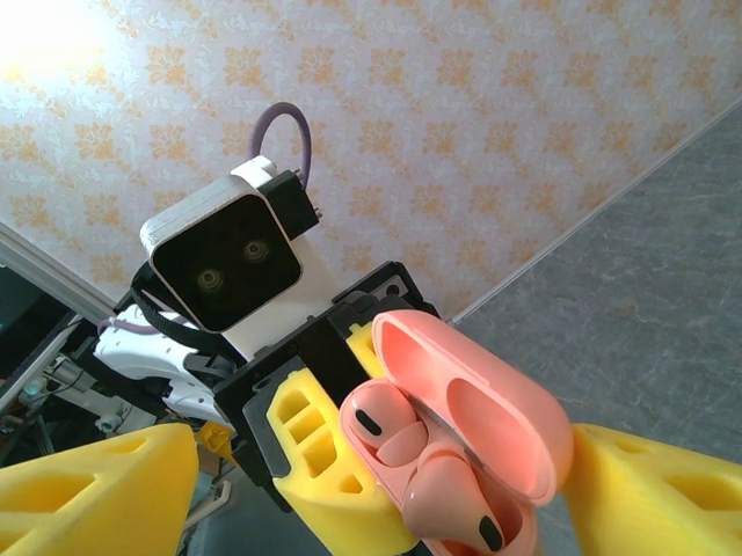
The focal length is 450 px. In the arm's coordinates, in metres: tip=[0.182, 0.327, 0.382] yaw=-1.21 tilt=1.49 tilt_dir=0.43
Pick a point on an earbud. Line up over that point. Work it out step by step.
Earbud: pixel (385, 422)
Spot straight below the gripper: (409, 470)
Error right in the picture ≈ -0.004 m
Error up in the picture ≈ 0.013 m
Picture right, in the arm's axes = (cos(yaw), sin(yaw)) = (cos(-1.21), sin(-1.21)) = (0.353, -0.936)
Picture up, in the arm's axes = (-sin(yaw), cos(yaw)) = (0.936, 0.353)
Move = error right · picture right + error up · picture up = -0.004 · (0.353, -0.936) + 0.013 · (0.936, 0.353) = (0.011, 0.008) m
Goal = tip + move = (0.182, 0.327) + (0.011, 0.008) = (0.193, 0.335) m
Distance to move = √(0.011² + 0.008²) = 0.014 m
Lined up already (within 0.02 m)? 0.014 < 0.02, so yes
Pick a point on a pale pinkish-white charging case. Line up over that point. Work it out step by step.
Pale pinkish-white charging case: pixel (472, 400)
Spot straight below the gripper: (409, 470)
Error right in the picture ≈ 0.020 m
Error up in the picture ≈ 0.007 m
Picture right, in the arm's axes = (cos(yaw), sin(yaw)) = (cos(-1.21), sin(-1.21)) = (0.353, -0.936)
Picture up, in the arm's axes = (-sin(yaw), cos(yaw)) = (0.936, 0.353)
Move = error right · picture right + error up · picture up = 0.020 · (0.353, -0.936) + 0.007 · (0.936, 0.353) = (0.014, -0.016) m
Goal = tip + move = (0.182, 0.327) + (0.014, -0.016) = (0.196, 0.311) m
Distance to move = √(0.014² + (-0.016)²) = 0.021 m
Lined up already (within 0.02 m)? 0.021 ≥ 0.02, so no
